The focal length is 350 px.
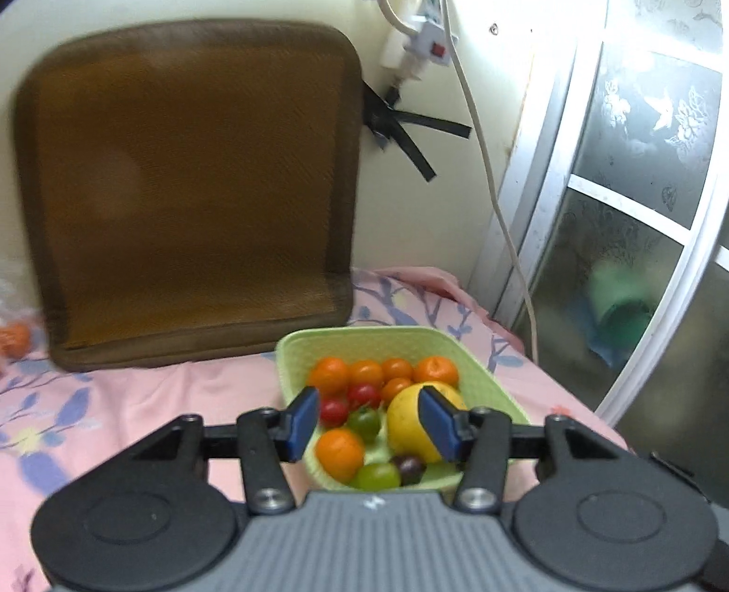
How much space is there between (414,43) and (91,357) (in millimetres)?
443

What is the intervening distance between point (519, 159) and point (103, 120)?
1.824ft

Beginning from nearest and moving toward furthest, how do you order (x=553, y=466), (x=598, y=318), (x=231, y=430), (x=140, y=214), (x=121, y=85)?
(x=553, y=466) → (x=231, y=430) → (x=121, y=85) → (x=140, y=214) → (x=598, y=318)

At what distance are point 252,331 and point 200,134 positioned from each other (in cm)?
20.9

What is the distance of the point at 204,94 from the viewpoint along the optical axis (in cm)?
26.0

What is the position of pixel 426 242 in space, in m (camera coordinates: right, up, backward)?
(0.092, 0.080, -0.509)

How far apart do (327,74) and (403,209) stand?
0.21 m

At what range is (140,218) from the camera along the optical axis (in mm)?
286

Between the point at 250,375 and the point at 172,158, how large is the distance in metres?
0.22

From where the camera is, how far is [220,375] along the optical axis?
0.29m

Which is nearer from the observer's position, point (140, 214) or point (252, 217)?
point (140, 214)

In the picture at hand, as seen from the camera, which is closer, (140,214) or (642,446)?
(140,214)

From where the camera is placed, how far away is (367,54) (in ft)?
1.06

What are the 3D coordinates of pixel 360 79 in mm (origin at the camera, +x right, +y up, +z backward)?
(-6, 238, -331)

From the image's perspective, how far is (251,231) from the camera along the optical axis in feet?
1.15

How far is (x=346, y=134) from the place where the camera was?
13.85 inches

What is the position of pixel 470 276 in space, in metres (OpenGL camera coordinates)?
(0.188, 0.036, -0.599)

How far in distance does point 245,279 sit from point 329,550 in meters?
0.36

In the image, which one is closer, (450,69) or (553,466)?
(553,466)

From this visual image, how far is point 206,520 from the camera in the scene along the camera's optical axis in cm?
4.6

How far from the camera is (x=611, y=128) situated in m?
0.38

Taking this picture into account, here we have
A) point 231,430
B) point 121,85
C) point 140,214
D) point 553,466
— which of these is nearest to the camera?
point 553,466

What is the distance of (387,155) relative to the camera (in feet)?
1.34
